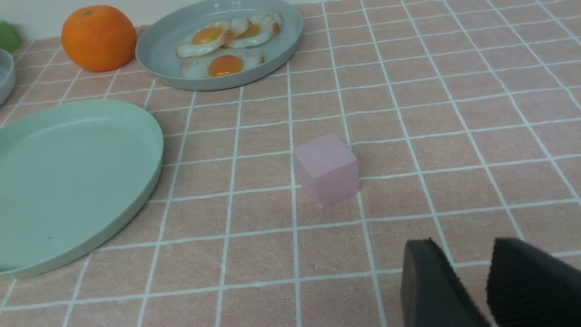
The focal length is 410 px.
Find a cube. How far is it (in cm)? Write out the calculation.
Location: (326, 167)
Endpoints: (314, 140), (340, 201)
Size in the image = √((340 - 314)² + (201 - 140)²) = 66 px
True size ≈ 4.7 cm
Depth = focal length · true size / size in the image = 410 · 4.7 / 66 = 29.2 cm
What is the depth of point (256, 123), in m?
0.373
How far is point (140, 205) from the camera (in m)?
0.305
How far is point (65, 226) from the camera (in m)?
0.305
